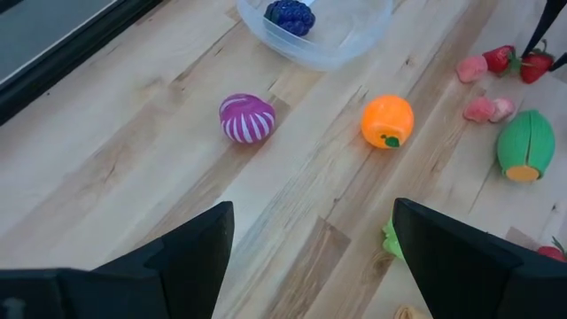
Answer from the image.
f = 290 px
### If this photo were rotated 90 degrees counterclockwise, would the red strawberry at pixel (x=538, y=61) end up nearer the bottom or top?
top

### If I tell you to grab whichever is farther left in the image, which do you take, the ball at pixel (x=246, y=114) or the red strawberry at pixel (x=538, y=61)?
the ball

